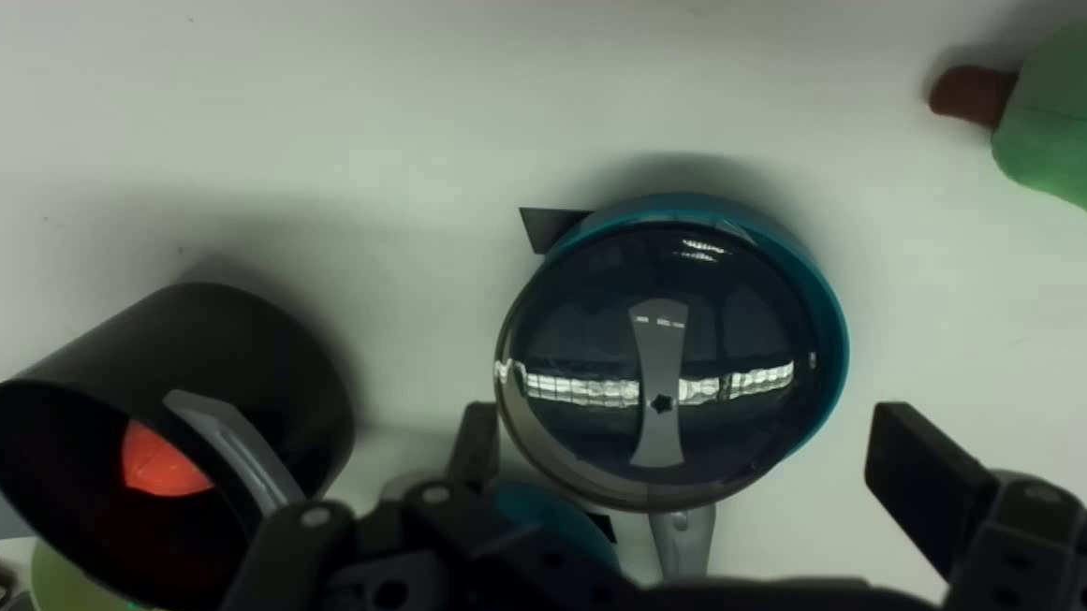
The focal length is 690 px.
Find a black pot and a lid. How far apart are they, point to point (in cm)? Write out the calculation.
Black pot: at (200, 340), depth ≈ 24.2 cm
Lid: at (662, 389), depth ≈ 22.2 cm
Offset in the image plane ≈ 16.0 cm
Depth offset = 24.2 - 22.2 = 2.0 cm
Distance = √(offset in the image plane² + depth offset²) = √(16.0² + 2.0²) = 16.1 cm
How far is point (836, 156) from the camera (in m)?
0.213
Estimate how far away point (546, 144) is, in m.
0.228
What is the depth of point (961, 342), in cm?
23.9
